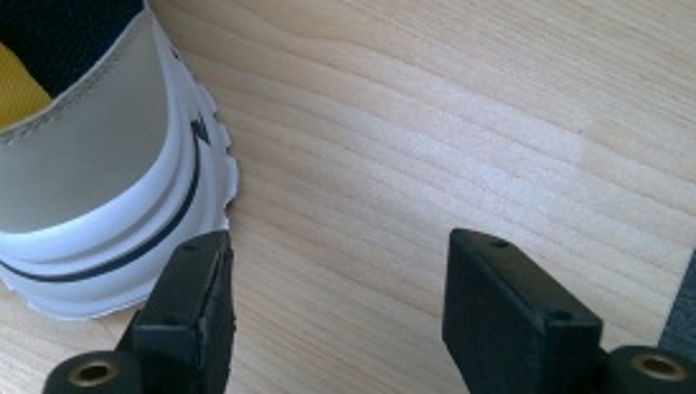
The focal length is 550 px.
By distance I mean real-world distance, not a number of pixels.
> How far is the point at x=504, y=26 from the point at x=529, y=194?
62 millimetres.
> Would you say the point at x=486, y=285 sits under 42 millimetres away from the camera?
Nope.
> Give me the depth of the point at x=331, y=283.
174 millimetres.
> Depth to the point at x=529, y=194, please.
185 millimetres.
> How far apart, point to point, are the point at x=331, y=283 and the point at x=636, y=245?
96 millimetres.
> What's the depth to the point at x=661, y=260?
180 millimetres.
